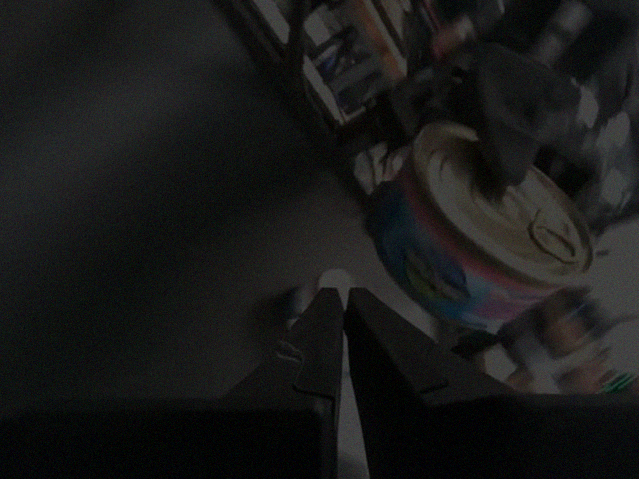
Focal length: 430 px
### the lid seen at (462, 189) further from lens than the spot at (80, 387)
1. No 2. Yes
1. No

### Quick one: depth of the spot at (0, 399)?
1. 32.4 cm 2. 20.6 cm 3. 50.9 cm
2. 20.6 cm

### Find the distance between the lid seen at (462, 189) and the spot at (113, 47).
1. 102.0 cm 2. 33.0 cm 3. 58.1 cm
2. 33.0 cm

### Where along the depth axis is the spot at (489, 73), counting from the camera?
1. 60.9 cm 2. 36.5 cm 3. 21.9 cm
3. 21.9 cm

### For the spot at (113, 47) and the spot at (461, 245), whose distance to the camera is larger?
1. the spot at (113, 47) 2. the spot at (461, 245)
1. the spot at (113, 47)

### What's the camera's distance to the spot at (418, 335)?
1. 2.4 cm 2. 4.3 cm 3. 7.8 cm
3. 7.8 cm

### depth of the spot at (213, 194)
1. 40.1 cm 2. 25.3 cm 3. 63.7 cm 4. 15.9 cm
1. 40.1 cm

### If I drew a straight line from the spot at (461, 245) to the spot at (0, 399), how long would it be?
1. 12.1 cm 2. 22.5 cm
2. 22.5 cm

